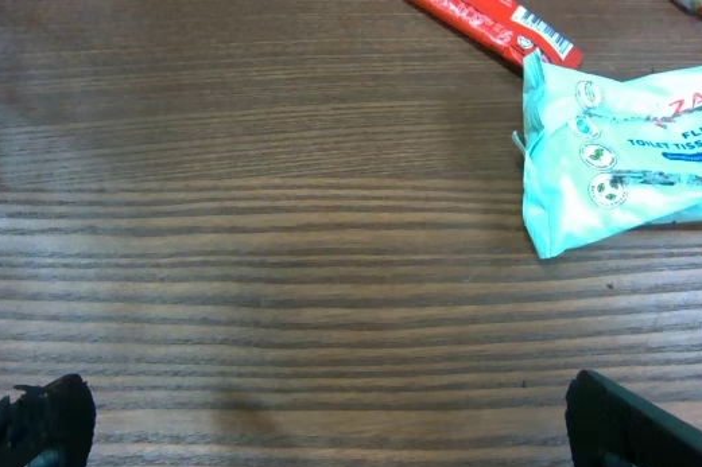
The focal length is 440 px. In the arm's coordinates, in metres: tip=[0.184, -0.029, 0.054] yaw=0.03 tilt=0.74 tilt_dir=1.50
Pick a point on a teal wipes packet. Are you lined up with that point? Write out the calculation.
Teal wipes packet: pixel (646, 148)
Going straight down, the gripper lands at: (320, 386)
Offset right in the image ~ 0.127 m
Offset up in the image ~ 0.091 m
Image right, in the arm's axes = (cos(yaw), sin(yaw)) = (cos(0.03), sin(0.03)) = (1.000, 0.030)
Image up, in the arm's axes = (-sin(yaw), cos(yaw)) = (-0.030, 1.000)
Move = offset right * image right + offset up * image up = 0.127 * (1.000, 0.030) + 0.091 * (-0.030, 1.000) = (0.124, 0.095) m
Target = tip + move = (0.184, -0.029) + (0.124, 0.095) = (0.308, 0.066) m
Length of the move = sqrt(0.124**2 + 0.095**2) = 0.156 m
Lined up (within 0.02 m)? 0.156 >= 0.02, so no
